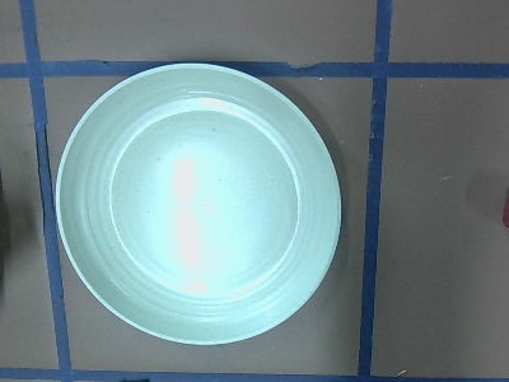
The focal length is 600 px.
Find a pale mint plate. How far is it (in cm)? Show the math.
Position in the image: (199, 189)
Edge pixels: (63, 159), (333, 249)
Size in the image = sqrt((333 - 63)^2 + (249 - 159)^2) = 285 px
True size ≈ 19.5 cm
Depth = focal length * true size / size in the image = 600 * 19.5 / 285 = 41.1 cm
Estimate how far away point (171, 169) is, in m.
0.42
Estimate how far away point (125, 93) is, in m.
0.39
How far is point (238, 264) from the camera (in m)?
0.44
